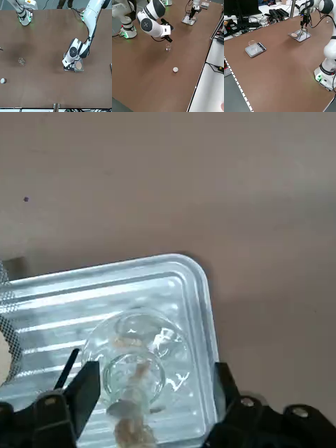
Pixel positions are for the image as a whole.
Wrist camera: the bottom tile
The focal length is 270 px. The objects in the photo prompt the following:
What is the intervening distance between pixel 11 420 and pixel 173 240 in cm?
15.9

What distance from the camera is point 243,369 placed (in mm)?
244

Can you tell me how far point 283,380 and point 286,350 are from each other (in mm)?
30

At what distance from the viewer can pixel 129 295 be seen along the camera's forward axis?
226 millimetres

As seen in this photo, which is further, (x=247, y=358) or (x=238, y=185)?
(x=247, y=358)

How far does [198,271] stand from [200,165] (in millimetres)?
81

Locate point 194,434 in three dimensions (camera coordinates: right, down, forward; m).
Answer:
(0.025, 0.147, 0.254)

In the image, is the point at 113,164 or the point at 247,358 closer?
the point at 113,164

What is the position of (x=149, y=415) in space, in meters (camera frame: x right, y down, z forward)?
(-0.017, 0.126, 0.250)

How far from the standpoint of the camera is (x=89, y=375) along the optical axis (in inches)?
5.09

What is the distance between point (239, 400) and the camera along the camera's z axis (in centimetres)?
10.2

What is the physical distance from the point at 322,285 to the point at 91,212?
20.1 cm

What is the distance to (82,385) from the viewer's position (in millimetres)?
119

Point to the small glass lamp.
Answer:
[135,357]

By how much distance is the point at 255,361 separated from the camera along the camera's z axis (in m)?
0.243

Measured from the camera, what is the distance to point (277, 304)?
0.232 metres

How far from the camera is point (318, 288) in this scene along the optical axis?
0.753ft

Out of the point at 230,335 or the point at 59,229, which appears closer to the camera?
the point at 59,229
